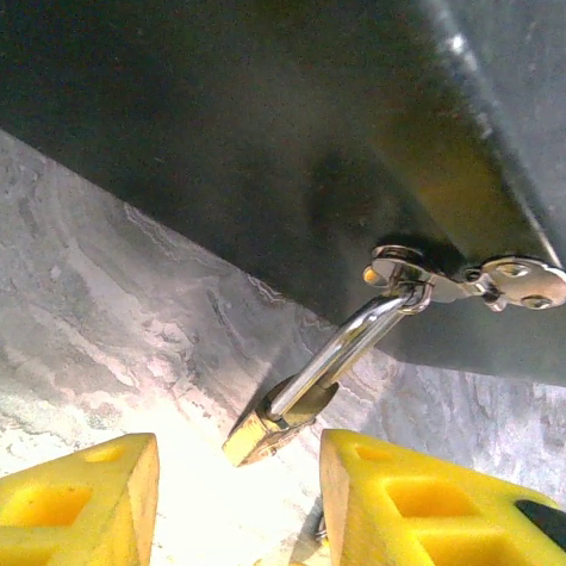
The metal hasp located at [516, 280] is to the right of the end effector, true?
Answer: Yes.
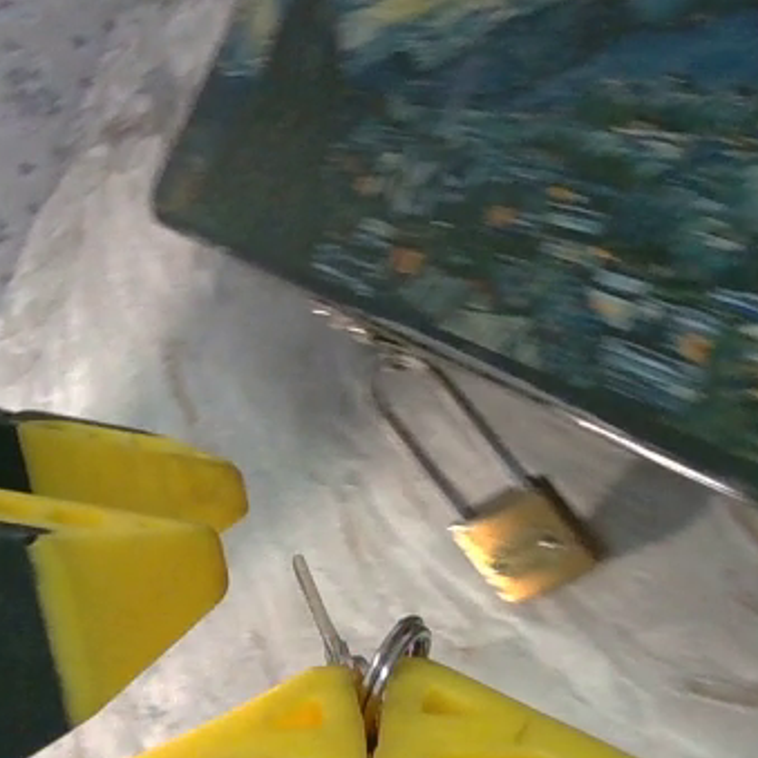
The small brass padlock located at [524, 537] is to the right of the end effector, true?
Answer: Yes.
